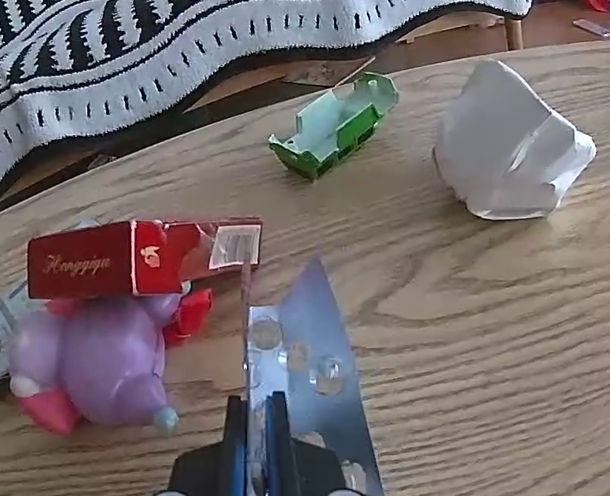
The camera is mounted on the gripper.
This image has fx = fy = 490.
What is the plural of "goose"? Geese
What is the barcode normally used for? Scanning to identify a product
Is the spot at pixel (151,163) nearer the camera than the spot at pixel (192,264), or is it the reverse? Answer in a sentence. The spot at pixel (192,264) is closer to the camera.
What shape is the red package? A rectangular box
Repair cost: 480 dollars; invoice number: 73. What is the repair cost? The repair cost is 480 dollars.
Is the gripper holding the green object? No, the green object is resting on the table.
